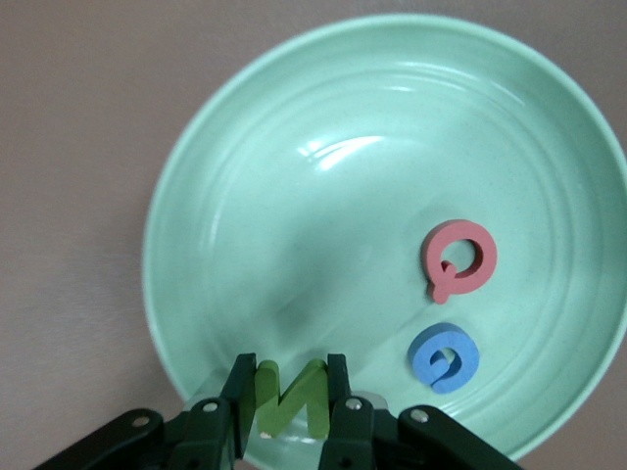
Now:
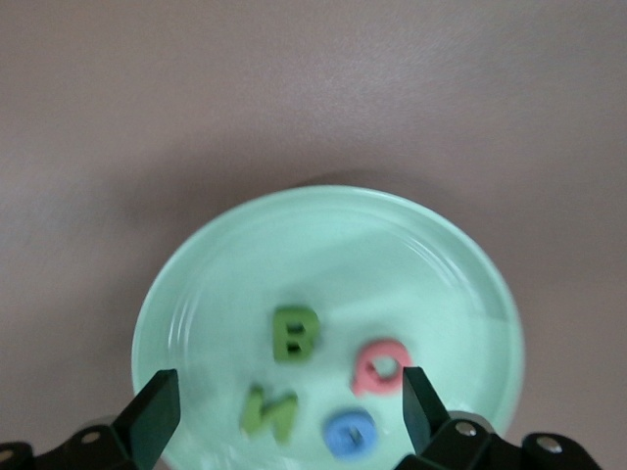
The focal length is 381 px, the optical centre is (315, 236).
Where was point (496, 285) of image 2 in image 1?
[558, 82]
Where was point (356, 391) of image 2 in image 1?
[437, 298]
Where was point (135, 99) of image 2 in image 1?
[53, 52]
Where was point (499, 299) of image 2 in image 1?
[569, 101]
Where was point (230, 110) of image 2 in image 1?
[161, 20]
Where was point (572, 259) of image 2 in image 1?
out of view
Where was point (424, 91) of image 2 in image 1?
out of view
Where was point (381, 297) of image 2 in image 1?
[422, 173]
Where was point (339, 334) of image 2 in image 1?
[390, 239]
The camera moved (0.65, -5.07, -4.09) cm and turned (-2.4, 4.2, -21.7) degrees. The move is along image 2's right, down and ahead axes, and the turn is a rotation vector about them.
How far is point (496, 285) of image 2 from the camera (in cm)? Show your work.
Same point in image 1: (558, 82)
Lens distortion: small
Corrected for the turn = (558, 82) rotated by (2.4, -4.2, 21.7) degrees = (564, 164)
Parallax in y = 164 − 285 = -121 px
Pixels from centre = 164 − 236 = -72 px
Depth = (focal length × move down − pixels from centre × move ahead) / parallax = (381 × (-5.07) − (-72) × (-4.09)) / (-121) = (-1931.67 − 294.48) / (-121) = -2226.15 / (-121) = 18.4 cm
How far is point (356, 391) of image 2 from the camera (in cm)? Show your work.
Same point in image 1: (437, 298)
Lens distortion: small
Corrected for the turn = (437, 298) rotated by (2.4, -4.2, 21.7) degrees = (379, 316)
Parallax in y = 316 − 391 = -75 px
Pixels from centre = 316 − 236 = 80 px
Depth = (focal length × move down − pixels from centre × move ahead) / parallax = (381 × (-5.07) − 80 × (-4.09)) / (-75) = (-1931.67 − (-327.2)) / (-75) = -1604.47 / (-75) = 21.4 cm
